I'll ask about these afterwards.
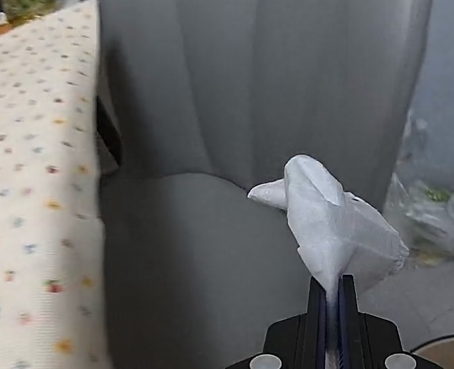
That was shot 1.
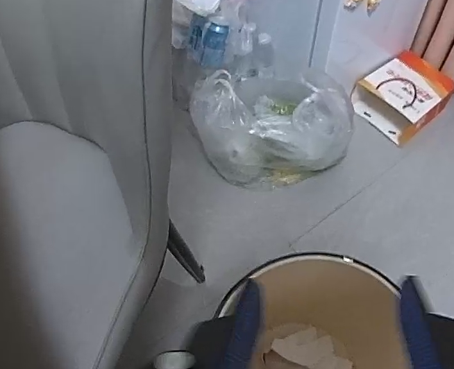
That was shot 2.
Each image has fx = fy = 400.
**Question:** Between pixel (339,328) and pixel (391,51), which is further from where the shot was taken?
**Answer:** Pixel (391,51)

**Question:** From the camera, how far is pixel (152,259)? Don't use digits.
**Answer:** Eighteen inches

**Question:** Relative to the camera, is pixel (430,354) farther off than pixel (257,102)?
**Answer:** Nope

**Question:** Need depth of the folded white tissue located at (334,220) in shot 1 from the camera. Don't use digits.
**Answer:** Five inches

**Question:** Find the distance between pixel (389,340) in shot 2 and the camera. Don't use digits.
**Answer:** Eighteen inches

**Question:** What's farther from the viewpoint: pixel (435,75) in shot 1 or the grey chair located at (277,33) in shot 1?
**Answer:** Pixel (435,75) in shot 1

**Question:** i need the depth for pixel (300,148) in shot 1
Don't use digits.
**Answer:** Eighteen inches

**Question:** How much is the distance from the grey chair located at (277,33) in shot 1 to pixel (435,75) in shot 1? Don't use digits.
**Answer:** Twenty-six inches

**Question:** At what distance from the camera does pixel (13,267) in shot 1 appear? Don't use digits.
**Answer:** Seven inches

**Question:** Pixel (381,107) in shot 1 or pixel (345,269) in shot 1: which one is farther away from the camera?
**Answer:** Pixel (381,107) in shot 1

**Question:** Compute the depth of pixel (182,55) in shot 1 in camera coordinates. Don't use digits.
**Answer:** Twenty-one inches

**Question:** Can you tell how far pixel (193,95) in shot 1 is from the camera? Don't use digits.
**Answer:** Twenty-two inches

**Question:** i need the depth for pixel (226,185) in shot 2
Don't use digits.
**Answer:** Thirty-nine inches

